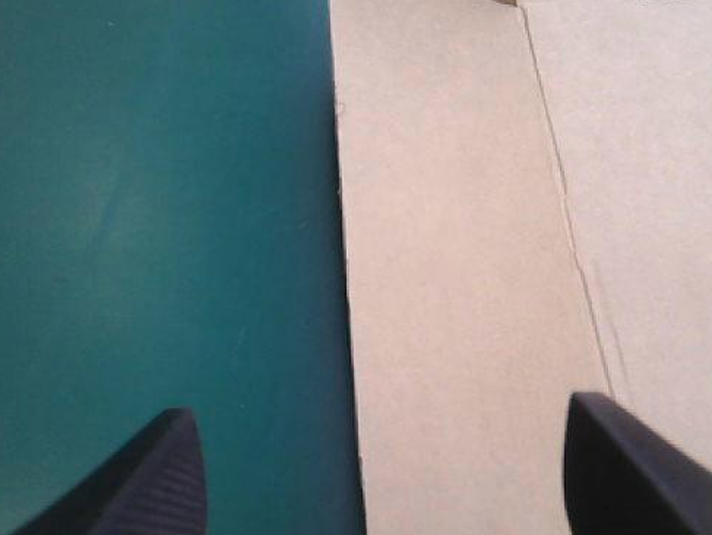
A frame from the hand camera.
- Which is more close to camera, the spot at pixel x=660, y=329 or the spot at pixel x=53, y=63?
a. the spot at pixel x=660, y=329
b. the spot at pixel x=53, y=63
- a.
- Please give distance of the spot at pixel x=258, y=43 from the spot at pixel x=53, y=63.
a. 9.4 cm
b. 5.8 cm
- a.
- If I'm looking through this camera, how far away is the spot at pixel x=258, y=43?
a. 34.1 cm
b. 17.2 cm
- a.
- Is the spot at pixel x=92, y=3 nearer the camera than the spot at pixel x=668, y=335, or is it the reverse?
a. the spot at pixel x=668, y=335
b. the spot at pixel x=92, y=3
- a.
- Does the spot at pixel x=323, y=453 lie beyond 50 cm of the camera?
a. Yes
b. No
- b.
